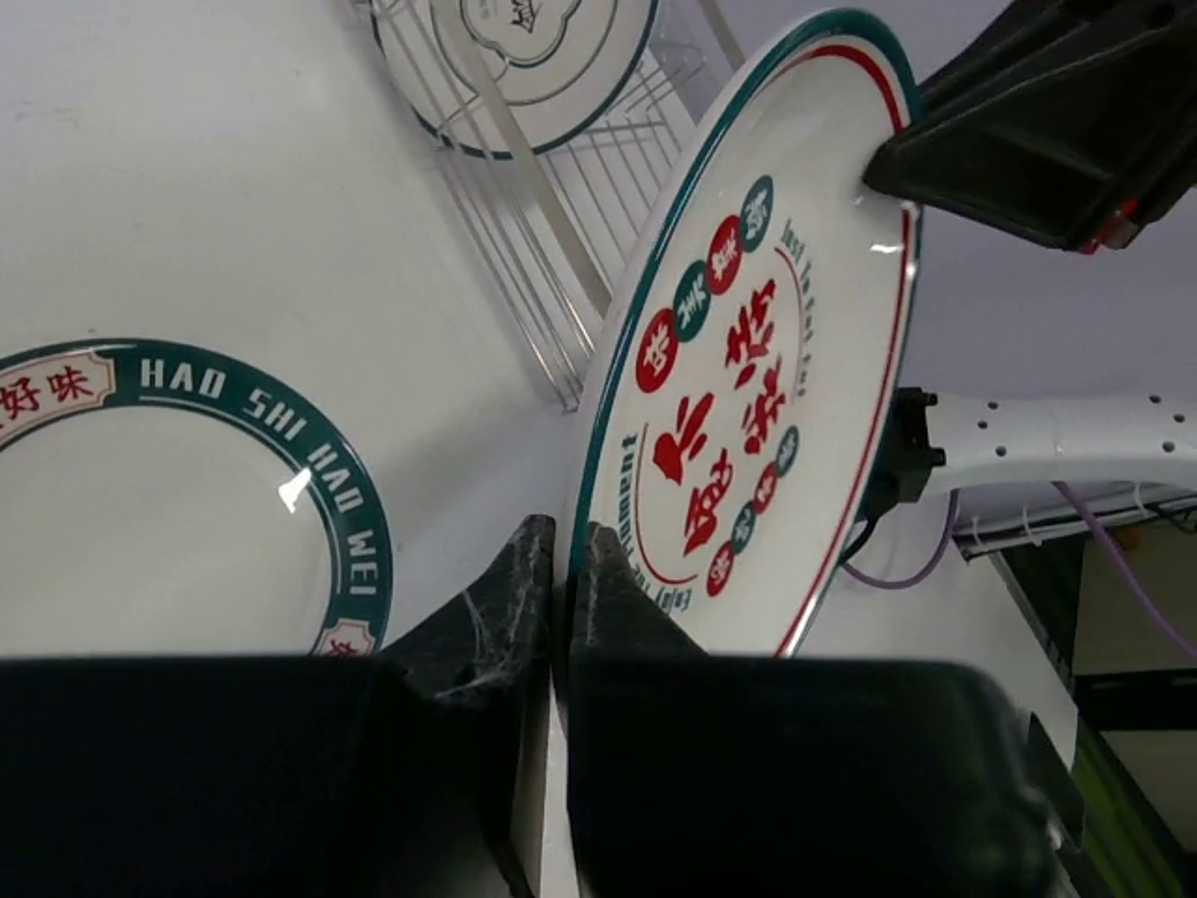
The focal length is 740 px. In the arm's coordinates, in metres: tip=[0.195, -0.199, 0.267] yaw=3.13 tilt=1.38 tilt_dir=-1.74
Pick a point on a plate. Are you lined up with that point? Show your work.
Plate: pixel (749, 376)
Where the gripper would land if lowered straight down: (229, 673)
Error right in the picture ≈ 0.058 m
Error up in the picture ≈ 0.060 m
Picture right, in the arm's axes = (cos(yaw), sin(yaw)) = (cos(3.13), sin(3.13)) = (-1.000, 0.012)
Picture up, in the arm's axes = (-sin(yaw), cos(yaw)) = (-0.012, -1.000)
Move = error right · picture right + error up · picture up = 0.058 · (-1.000, 0.012) + 0.060 · (-0.012, -1.000) = (-0.059, -0.059) m
New position = tip + move = (0.195, -0.199) + (-0.059, -0.059) = (0.136, -0.258) m
Length of the move = √((-0.059)² + (-0.059)²) = 0.083 m
Lined up (within 0.02 m)? 0.083 ≥ 0.02, so no
